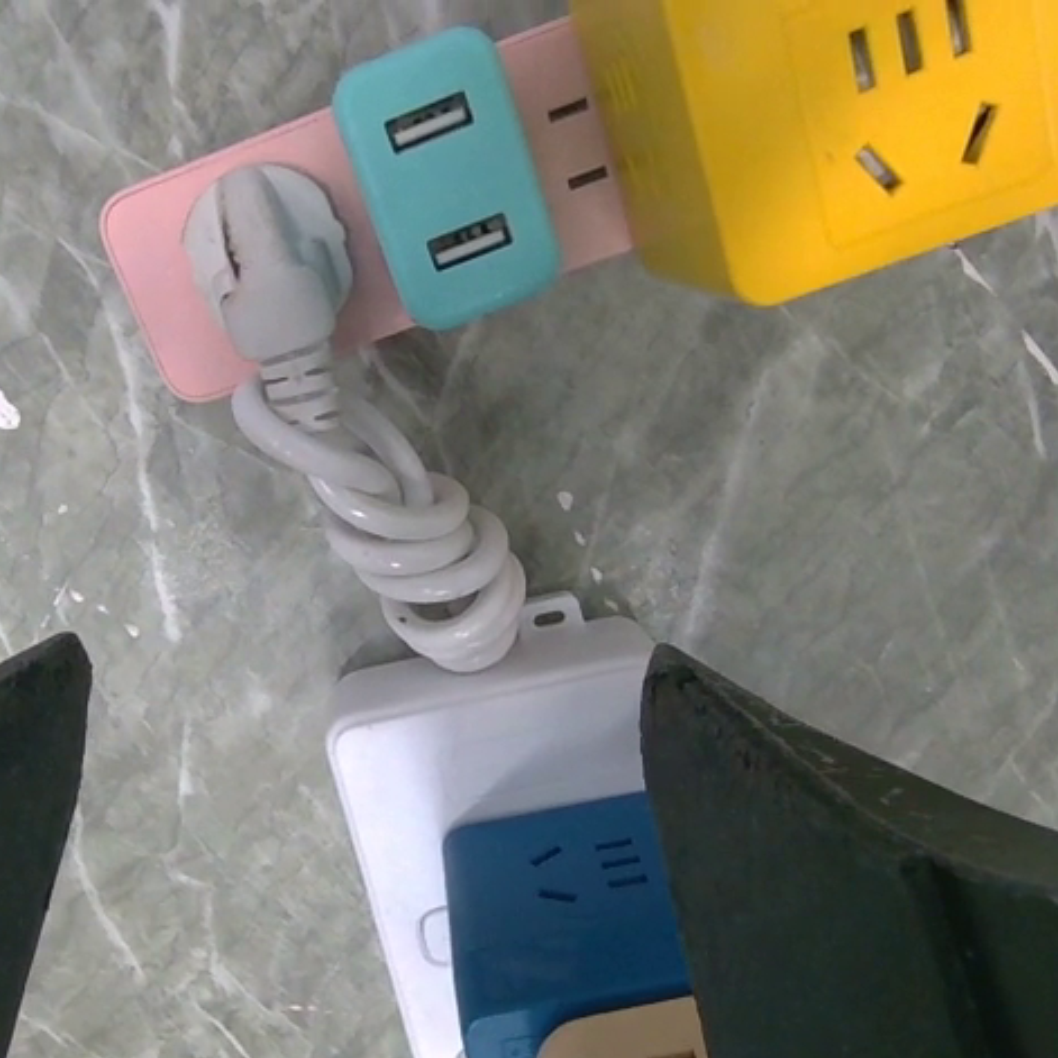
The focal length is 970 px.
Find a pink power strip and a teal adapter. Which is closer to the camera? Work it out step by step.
Pink power strip: pixel (144, 214), depth ~ 18.5 cm
Teal adapter: pixel (423, 102), depth ~ 14.1 cm
Comparison: 14.1 < 18.5
Closer to the camera: teal adapter
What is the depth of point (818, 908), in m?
0.084
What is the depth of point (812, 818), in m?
0.086
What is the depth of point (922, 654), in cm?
24.3
